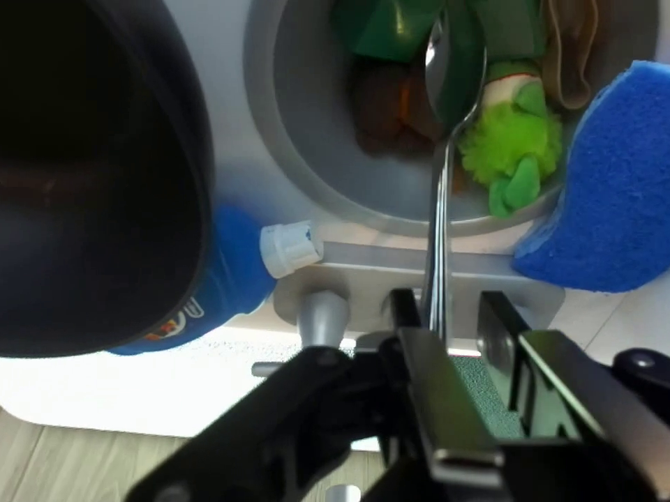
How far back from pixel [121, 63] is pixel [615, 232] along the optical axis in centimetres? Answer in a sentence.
It's 5.3cm deeper.
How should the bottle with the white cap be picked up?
Grip it gently around the body and avoid squeezing hard, in case it leaks.
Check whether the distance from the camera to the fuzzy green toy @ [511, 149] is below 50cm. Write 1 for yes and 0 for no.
1
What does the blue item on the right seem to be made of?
Soft, porous sponge
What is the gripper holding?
The gripper is holding a shiny spoon by its handle.
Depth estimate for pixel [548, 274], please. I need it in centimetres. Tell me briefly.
Around 25.0cm.
